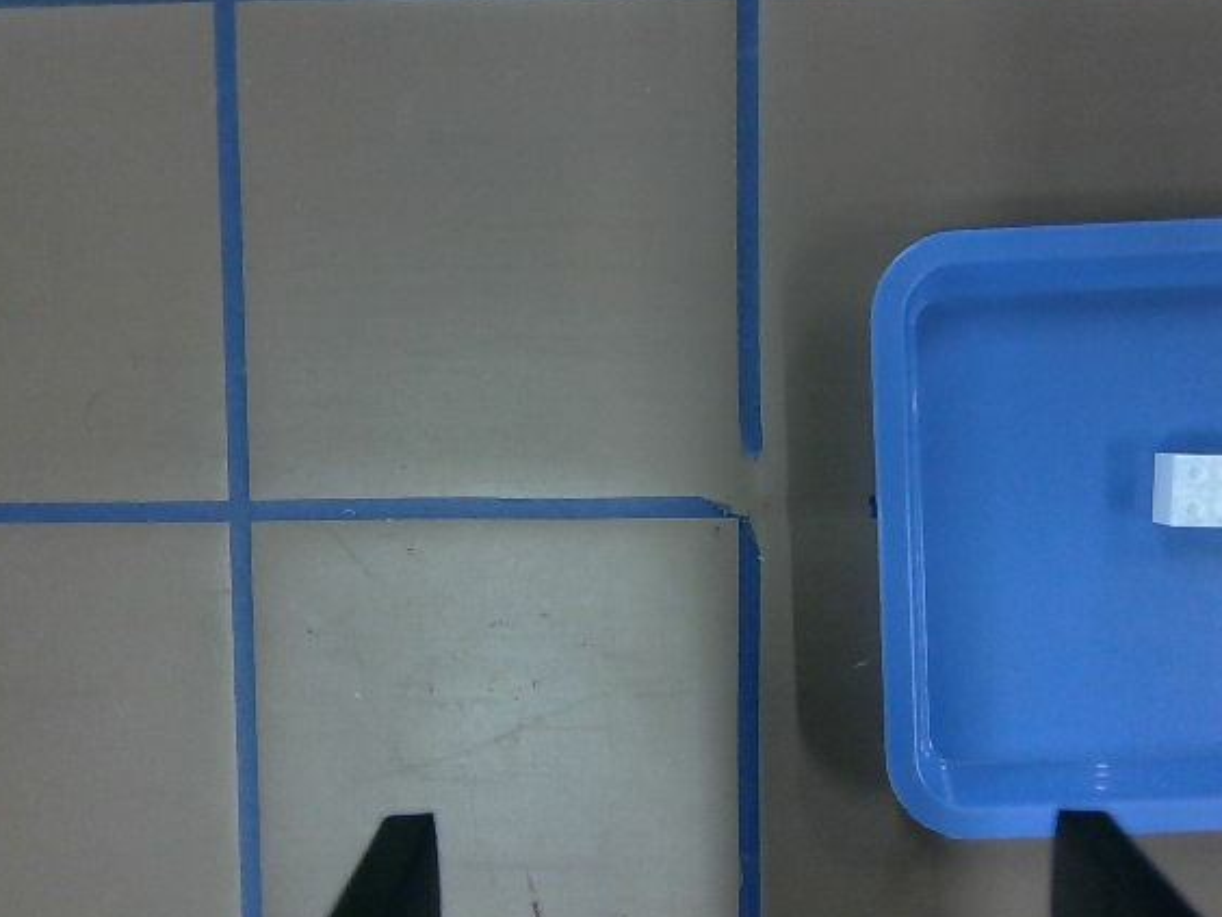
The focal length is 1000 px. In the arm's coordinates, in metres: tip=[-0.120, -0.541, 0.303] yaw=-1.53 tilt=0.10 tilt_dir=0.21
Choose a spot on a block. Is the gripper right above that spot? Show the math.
Block: pixel (1199, 488)
Going straight down, the gripper lands at: (717, 572)
Gap right in the image ≈ 0.212 m
Gap up in the image ≈ 0.037 m
Image right, in the arm's axes = (cos(yaw), sin(yaw)) = (cos(-1.53), sin(-1.53)) = (0.041, -0.999)
Image up, in the arm's axes = (-sin(yaw), cos(yaw)) = (0.999, 0.041)
Move = gap right × image right + gap up × image up = 0.212 × (0.041, -0.999) + 0.037 × (0.999, 0.041) = (0.046, -0.210) m
Goal = tip + move = (-0.120, -0.541) + (0.046, -0.210) = (-0.074, -0.751) m
Length of the move = √(0.046² + (-0.210)²) = 0.215 m
Lined up (within 0.02 m)? 0.215 ≥ 0.02, so no
